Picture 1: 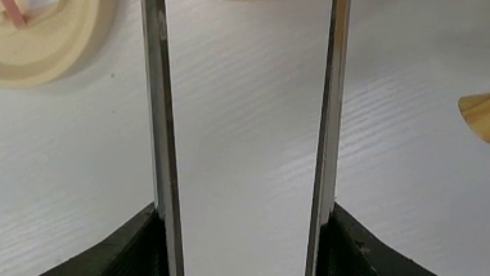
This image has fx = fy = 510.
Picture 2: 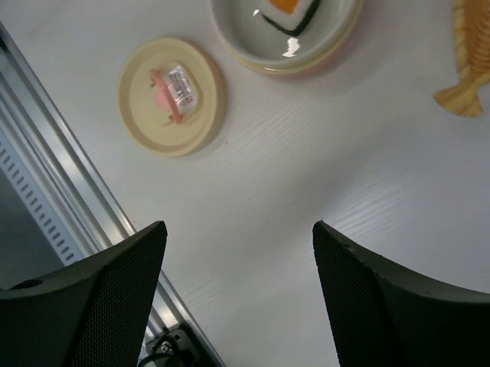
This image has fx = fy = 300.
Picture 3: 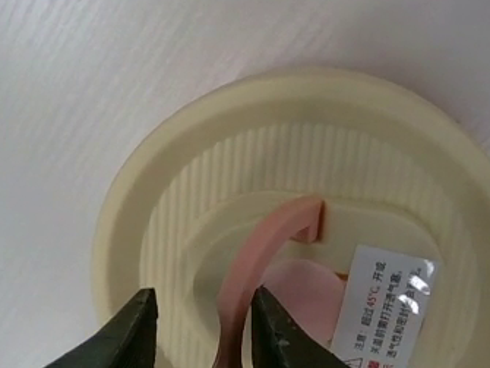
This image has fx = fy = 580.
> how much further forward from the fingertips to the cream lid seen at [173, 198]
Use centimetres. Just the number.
3.8
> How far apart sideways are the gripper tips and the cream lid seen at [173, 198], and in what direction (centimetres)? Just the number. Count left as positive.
+0.9
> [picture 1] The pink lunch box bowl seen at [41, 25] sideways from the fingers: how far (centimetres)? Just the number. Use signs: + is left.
+10.6
